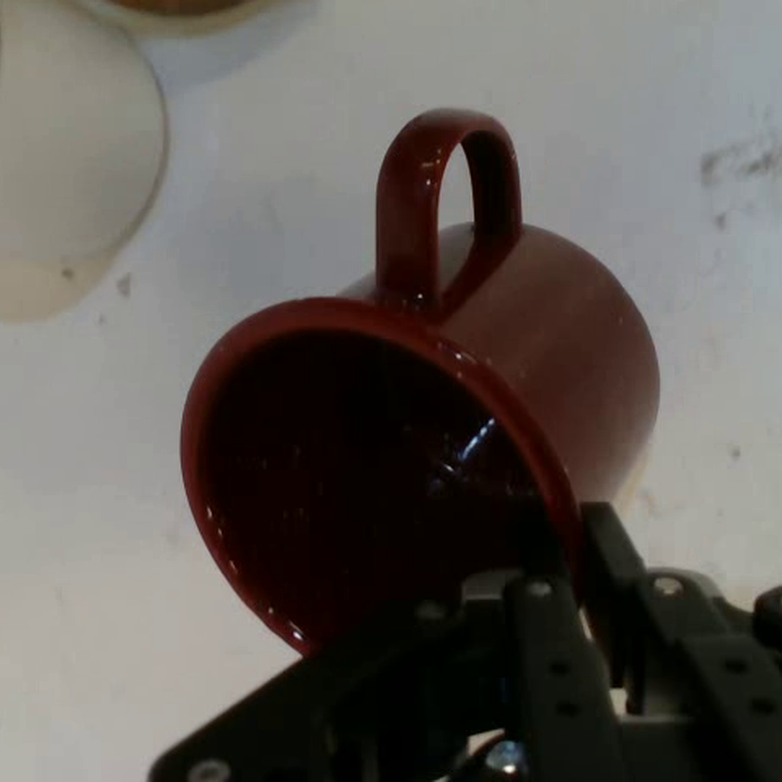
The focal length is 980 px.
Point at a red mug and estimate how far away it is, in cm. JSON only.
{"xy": [375, 427], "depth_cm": 25.3}
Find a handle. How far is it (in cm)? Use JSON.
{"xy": [417, 153], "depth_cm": 17.3}
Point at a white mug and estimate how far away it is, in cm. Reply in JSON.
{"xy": [17, 123], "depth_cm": 30.8}
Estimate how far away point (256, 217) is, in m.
0.374
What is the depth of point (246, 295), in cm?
37.4
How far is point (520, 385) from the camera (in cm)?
16.8
